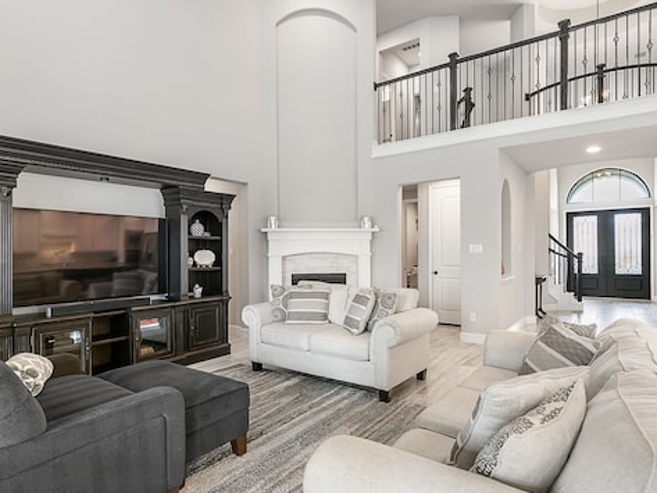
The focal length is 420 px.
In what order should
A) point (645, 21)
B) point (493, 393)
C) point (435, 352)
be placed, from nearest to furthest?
1. point (493, 393)
2. point (435, 352)
3. point (645, 21)

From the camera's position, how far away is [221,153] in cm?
567

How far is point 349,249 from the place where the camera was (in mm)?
6314

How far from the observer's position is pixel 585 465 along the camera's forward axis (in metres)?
1.00

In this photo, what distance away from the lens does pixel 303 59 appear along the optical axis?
6545 mm

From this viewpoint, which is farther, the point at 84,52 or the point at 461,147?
the point at 461,147

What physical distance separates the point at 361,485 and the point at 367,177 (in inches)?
223

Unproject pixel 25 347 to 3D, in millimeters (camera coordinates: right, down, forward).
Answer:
(-2414, 809, 3230)

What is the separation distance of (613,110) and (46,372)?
5.66 meters

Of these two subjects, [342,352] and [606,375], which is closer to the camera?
[606,375]

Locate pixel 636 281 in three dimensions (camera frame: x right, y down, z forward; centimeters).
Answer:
(742, 85, 1041)

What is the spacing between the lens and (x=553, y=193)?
36.3 feet

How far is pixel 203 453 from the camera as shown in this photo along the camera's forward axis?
2.19 m

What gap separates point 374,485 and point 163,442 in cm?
119

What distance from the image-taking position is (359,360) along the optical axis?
3.49m

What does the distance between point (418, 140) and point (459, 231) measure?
1.74m

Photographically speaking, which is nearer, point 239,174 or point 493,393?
point 493,393

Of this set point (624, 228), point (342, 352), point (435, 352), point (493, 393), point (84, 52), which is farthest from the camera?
point (624, 228)

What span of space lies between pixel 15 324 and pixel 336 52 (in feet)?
18.5

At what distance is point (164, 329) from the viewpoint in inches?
169

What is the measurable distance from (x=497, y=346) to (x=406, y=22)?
6924 mm

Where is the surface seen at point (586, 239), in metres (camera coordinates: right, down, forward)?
(6.62, -0.17, 11.06)

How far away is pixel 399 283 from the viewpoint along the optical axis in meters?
6.32
